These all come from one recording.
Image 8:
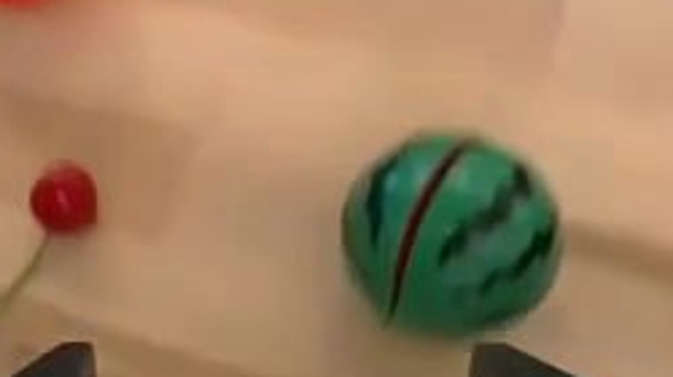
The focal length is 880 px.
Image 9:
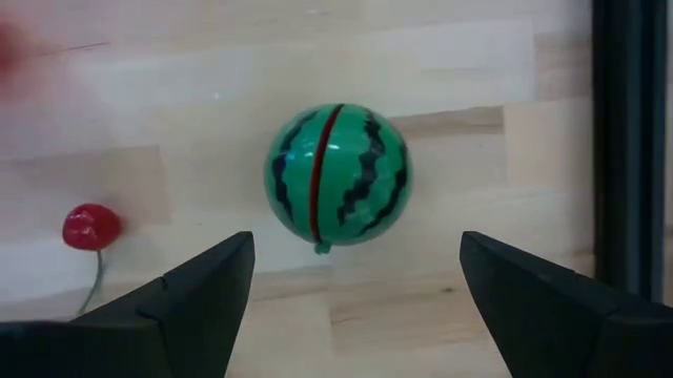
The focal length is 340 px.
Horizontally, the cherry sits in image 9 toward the left.
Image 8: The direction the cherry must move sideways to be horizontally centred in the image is right.
